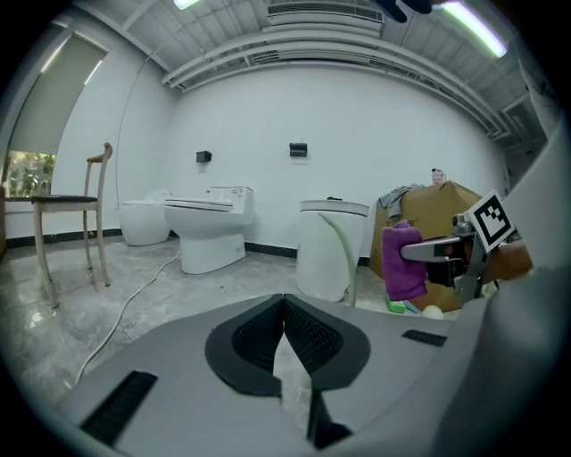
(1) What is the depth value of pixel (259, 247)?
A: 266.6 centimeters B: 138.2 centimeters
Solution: B
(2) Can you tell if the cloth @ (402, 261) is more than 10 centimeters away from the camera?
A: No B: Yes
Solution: B
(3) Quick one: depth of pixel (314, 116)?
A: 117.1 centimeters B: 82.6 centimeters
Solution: A
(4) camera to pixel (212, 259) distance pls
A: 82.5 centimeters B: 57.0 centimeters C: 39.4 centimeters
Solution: A
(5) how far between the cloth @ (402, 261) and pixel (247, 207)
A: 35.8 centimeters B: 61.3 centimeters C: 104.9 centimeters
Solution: C
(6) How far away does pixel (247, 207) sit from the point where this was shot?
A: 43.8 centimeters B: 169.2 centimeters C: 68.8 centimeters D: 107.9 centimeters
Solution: D
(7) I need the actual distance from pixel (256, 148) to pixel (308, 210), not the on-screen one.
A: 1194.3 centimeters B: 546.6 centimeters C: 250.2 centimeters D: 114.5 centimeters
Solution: D
